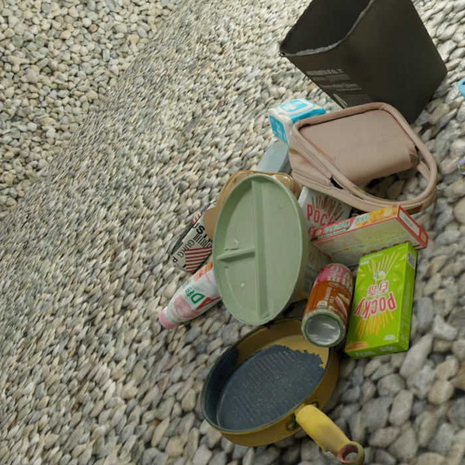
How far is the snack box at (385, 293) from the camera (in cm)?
82.6
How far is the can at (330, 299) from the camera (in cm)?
82.9
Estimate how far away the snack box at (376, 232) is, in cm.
88.0
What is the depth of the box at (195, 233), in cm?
124.8
